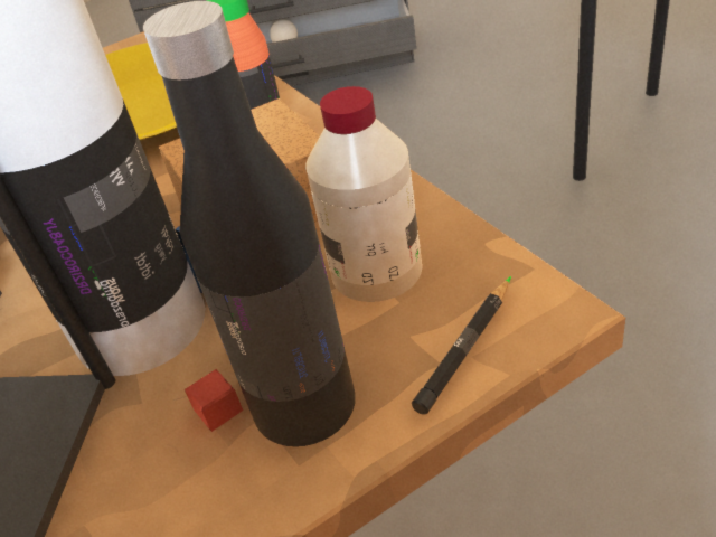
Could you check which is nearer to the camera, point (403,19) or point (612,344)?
Point (612,344), I think.
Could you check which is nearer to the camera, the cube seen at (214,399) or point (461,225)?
The cube seen at (214,399), I think.
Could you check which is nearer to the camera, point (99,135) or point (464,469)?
Point (99,135), I think.
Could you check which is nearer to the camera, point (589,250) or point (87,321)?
Point (87,321), I think.
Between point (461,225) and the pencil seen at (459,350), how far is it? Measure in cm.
Best guess: 12.5cm.
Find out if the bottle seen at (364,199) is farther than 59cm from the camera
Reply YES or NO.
NO
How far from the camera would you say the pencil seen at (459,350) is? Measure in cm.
Around 43.2cm.
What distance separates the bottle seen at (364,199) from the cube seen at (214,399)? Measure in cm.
14.0cm
